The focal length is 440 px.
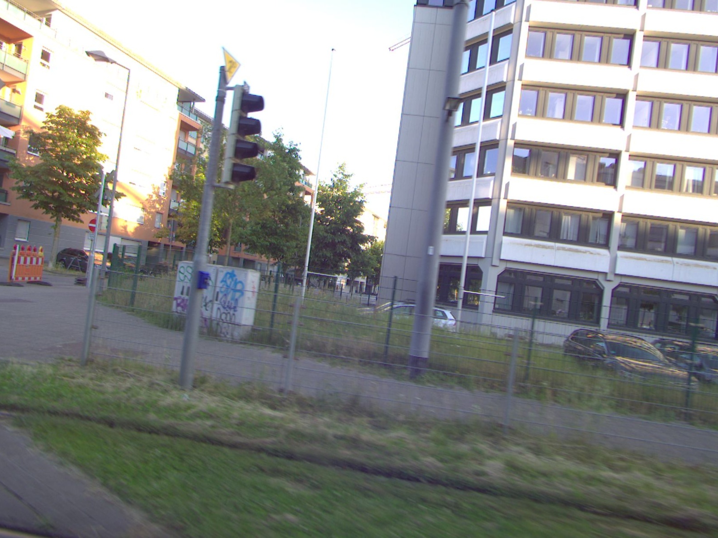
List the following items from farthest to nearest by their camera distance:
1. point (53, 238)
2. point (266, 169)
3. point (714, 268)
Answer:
point (53, 238) → point (714, 268) → point (266, 169)

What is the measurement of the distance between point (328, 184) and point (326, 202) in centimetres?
209

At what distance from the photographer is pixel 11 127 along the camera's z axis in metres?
28.9

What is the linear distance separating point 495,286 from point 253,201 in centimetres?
1580

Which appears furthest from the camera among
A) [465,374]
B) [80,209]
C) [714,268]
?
[80,209]

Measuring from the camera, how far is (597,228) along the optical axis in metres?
24.1

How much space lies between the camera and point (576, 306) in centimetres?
2379

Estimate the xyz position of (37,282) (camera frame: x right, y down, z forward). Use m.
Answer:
(-12.29, 0.51, 16.89)

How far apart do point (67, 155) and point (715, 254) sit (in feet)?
121

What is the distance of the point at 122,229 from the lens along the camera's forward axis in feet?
121

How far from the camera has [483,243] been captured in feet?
79.8

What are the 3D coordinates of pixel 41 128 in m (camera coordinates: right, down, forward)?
(-17.61, -7.51, 24.71)

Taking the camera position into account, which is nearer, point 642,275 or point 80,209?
point 642,275

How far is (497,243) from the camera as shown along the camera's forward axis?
2403 cm

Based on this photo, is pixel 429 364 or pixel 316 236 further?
pixel 316 236

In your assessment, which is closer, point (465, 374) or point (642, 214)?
point (465, 374)

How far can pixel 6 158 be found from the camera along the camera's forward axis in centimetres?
2475

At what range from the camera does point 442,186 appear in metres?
7.68

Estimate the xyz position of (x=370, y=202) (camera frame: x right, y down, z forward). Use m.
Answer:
(0.70, -3.93, 27.26)

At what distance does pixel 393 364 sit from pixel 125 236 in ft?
116

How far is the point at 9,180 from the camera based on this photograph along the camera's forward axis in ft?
94.6

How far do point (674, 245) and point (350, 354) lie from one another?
74.5ft

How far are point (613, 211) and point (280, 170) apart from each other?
1907 centimetres
